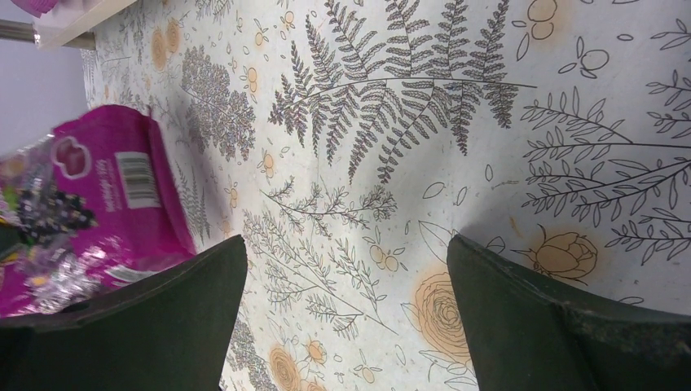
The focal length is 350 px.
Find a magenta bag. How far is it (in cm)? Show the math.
Location: (92, 208)
Endpoints: (15, 227), (173, 181)
Apparent size = √((173 - 15)² + (227 - 181)²) = 165 px
Actual size ≈ 12.0 cm
Distance = focal length × actual size / apparent size = 350 × 12.0 / 165 = 25.5 cm
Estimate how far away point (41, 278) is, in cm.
25.2
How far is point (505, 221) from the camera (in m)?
0.135
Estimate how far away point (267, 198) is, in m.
0.250
